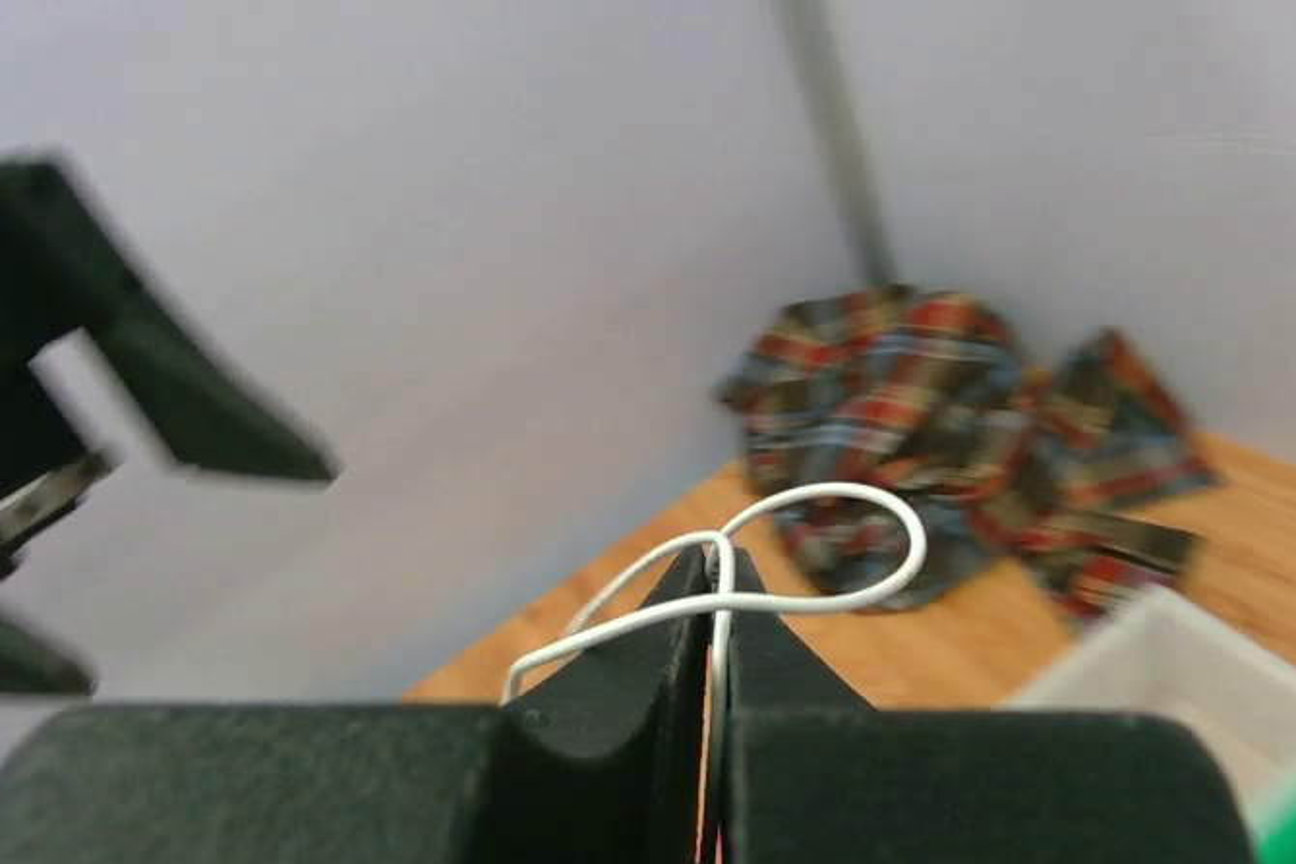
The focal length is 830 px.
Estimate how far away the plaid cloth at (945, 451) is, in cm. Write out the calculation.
Actual size ≈ 39.4 cm
Edge pixels: (745, 434), (1215, 476)
Size in pixels = √((1215 - 745)² + (476 - 434)²) = 472 px
Distance = focal length · actual size / size in pixels = 830 · 39.4 / 472 = 69.3 cm
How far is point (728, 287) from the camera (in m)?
0.81
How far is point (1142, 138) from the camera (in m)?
0.54
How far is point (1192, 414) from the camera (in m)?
0.64
